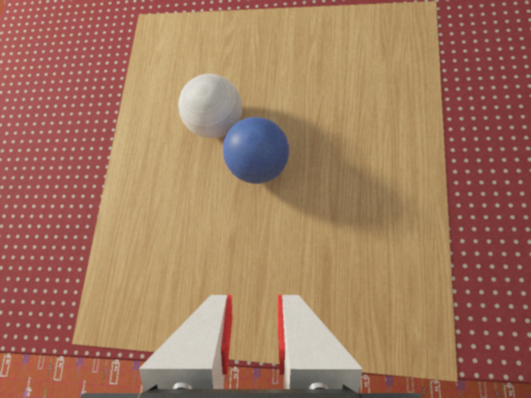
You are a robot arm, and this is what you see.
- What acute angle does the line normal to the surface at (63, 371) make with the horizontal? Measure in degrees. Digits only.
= 90
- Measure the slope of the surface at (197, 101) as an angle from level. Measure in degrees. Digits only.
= 22
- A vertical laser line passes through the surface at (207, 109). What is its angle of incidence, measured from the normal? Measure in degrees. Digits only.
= 37
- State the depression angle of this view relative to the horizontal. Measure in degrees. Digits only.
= 71
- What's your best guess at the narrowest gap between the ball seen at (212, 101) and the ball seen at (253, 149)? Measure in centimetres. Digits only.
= 0.7
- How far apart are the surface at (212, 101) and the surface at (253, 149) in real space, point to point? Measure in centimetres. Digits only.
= 6.9
